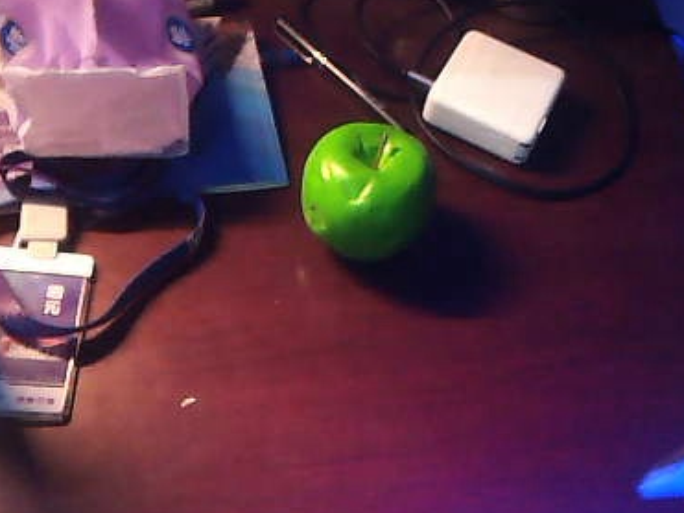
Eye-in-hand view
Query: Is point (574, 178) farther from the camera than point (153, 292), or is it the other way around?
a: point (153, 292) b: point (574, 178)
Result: b
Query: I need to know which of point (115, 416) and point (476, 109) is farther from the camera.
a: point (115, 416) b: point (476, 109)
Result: b
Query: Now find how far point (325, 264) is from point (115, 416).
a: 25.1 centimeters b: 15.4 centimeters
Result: b
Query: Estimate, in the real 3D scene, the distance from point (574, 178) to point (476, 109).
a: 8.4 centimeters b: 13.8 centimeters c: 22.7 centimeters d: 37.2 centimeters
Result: a
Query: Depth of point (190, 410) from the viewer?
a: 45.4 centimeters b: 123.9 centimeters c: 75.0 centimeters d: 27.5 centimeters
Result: a
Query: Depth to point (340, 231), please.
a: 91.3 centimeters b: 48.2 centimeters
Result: b
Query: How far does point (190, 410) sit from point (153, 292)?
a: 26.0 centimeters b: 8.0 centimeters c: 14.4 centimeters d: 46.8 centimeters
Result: b
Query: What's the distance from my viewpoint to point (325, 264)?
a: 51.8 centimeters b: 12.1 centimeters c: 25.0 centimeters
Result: a
